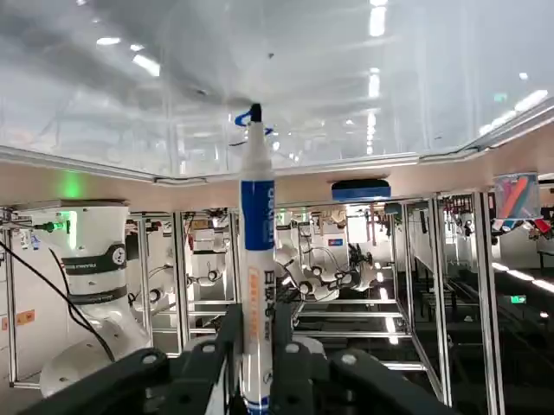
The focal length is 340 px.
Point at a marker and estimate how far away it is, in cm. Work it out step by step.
Location: (256, 185)
Opposite edges: (241, 259), (274, 259)
Size in the image = 274 - 241 = 33 px
Physical size: about 1.3 cm
Depth = focal length * physical size / size in the image = 340 * 1.3 / 33 = 13.4 cm
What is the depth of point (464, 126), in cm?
19.8
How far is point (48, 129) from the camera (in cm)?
15.2
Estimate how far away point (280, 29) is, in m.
0.084
